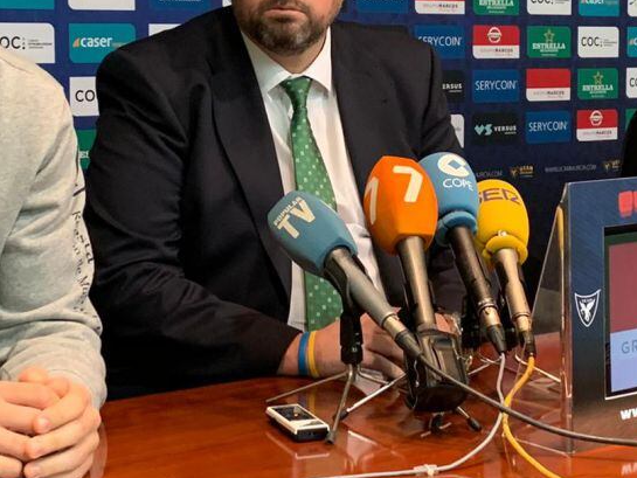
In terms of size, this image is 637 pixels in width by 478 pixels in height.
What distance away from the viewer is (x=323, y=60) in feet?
7.21

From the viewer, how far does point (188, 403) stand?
1.54 metres

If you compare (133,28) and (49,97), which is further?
(133,28)

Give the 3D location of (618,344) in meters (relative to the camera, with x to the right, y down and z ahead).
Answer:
(0.33, 0.11, 1.35)

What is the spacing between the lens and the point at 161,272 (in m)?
1.95

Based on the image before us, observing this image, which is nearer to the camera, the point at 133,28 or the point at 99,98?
the point at 99,98

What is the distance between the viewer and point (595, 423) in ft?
4.41

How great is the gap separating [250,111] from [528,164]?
1924mm

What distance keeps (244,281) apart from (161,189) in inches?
8.2

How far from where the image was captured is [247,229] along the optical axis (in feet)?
6.75

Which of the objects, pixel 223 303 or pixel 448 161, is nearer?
pixel 448 161

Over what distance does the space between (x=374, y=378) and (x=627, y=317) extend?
37cm

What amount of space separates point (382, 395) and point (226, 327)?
352 millimetres

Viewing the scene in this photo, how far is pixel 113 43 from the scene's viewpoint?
124 inches

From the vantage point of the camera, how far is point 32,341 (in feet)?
5.26

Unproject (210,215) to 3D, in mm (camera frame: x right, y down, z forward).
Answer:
(-178, -39, 2050)

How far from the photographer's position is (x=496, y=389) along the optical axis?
1533mm

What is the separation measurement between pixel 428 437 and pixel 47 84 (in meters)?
0.75

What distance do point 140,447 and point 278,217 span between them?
300mm

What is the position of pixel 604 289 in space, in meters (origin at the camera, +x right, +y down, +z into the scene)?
(0.31, 0.05, 1.32)

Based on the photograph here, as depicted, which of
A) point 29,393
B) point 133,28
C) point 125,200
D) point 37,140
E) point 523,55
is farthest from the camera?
point 523,55

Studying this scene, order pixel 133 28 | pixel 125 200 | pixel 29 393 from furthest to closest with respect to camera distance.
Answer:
pixel 133 28, pixel 125 200, pixel 29 393

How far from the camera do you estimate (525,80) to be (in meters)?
3.81
